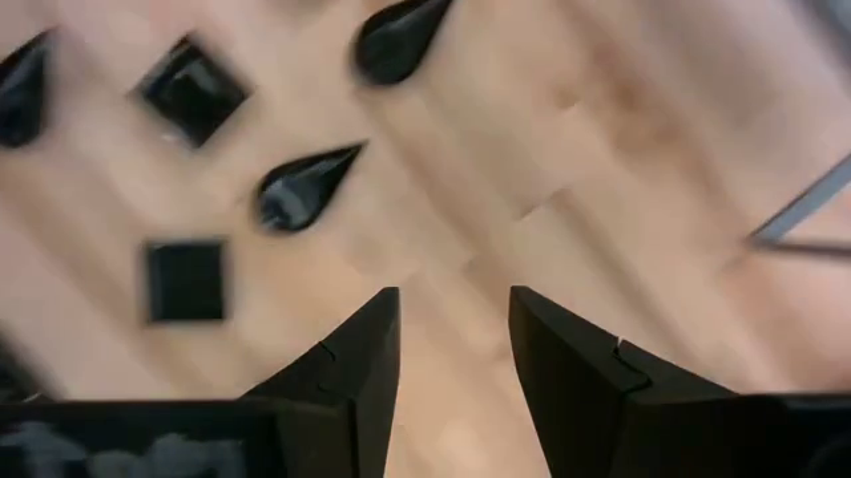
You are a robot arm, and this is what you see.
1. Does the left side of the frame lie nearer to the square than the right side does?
yes
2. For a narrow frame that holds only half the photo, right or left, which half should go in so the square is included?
left
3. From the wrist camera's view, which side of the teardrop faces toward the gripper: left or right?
right
